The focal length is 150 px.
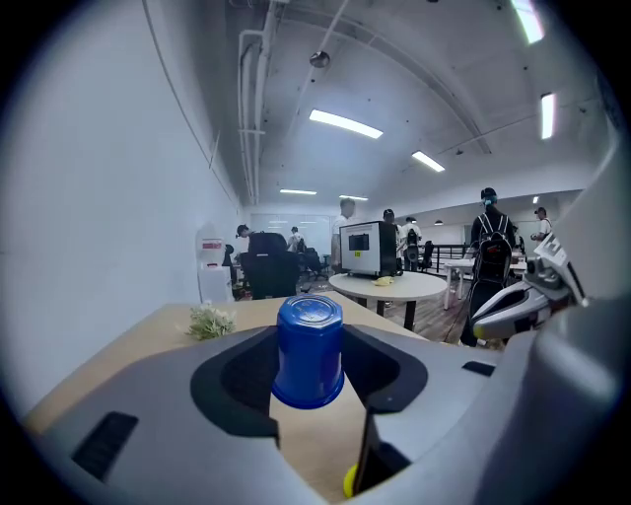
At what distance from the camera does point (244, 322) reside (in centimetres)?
52.4

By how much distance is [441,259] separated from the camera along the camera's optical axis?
4.256 m

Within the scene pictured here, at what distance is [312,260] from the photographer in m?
4.943

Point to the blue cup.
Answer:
(308, 350)

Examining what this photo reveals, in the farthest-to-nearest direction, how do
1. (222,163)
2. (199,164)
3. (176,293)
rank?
(222,163) > (199,164) > (176,293)

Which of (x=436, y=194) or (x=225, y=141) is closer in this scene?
(x=225, y=141)

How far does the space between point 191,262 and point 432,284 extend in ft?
6.807

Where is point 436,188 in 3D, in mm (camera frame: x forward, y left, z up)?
(3901, -4156, 2127)

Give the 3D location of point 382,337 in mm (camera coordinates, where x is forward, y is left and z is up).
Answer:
(79, -43, -53)

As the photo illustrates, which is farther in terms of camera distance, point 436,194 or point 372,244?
point 436,194

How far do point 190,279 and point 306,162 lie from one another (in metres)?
4.646

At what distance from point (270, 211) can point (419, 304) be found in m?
5.315

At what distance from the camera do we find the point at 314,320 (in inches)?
4.05

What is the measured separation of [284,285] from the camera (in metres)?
1.225

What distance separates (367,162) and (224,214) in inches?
177.60

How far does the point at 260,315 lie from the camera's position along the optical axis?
594 mm

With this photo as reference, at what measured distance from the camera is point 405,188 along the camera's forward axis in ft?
15.886

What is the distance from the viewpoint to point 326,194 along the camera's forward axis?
5.829 meters
